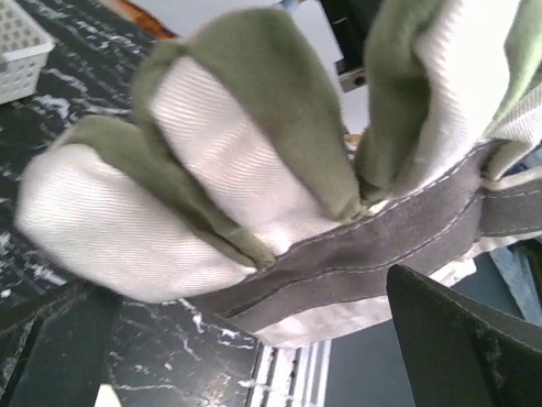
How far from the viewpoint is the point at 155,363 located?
415mm

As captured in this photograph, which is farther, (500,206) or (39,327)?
(500,206)

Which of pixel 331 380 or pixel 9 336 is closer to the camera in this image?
pixel 9 336

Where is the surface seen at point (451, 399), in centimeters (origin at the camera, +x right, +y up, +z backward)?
(4.3, -4.6, -10.1)

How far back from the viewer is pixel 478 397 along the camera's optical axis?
0.291 ft

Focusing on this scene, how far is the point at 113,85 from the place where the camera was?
23.99 inches

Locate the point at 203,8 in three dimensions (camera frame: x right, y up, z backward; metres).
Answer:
(-0.117, 0.340, -0.757)

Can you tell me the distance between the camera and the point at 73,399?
10.7cm

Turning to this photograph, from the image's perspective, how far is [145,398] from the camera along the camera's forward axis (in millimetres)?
391

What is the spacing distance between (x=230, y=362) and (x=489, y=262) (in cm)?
64.6

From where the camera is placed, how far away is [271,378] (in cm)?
47.4

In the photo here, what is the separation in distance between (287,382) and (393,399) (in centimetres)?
16.1

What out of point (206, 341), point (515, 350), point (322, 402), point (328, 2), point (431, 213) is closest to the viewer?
point (515, 350)

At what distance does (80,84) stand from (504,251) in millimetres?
875

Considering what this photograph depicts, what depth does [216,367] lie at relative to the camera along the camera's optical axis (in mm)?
446

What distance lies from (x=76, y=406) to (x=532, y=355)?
106mm

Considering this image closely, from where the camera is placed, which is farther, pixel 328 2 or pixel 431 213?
pixel 328 2

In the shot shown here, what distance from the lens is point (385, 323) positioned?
0.622m

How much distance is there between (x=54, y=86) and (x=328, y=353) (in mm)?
489

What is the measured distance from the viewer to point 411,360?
12.7 cm

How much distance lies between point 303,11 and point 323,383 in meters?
0.578

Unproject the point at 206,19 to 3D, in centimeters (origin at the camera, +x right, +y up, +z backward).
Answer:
(-11.6, 32.6, -77.0)

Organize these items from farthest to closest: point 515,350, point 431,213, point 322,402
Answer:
point 322,402 > point 431,213 > point 515,350
